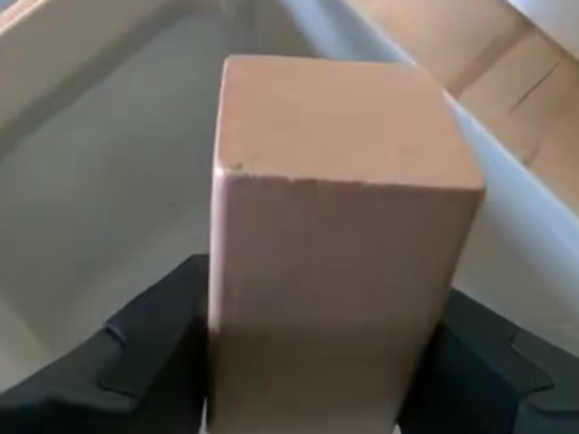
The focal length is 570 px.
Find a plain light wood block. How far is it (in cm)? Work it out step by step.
Pixel: (336, 217)
Edges: (210, 258), (452, 272)
Size in the image = √((452 − 210)² + (272 − 258)²) = 242 px
Real size ≈ 3.0 cm
Depth = focal length × real size / size in the image = 570 × 3.0 / 242 = 7.1 cm
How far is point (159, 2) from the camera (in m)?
0.19
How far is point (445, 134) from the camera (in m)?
0.07
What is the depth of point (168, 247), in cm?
19.1
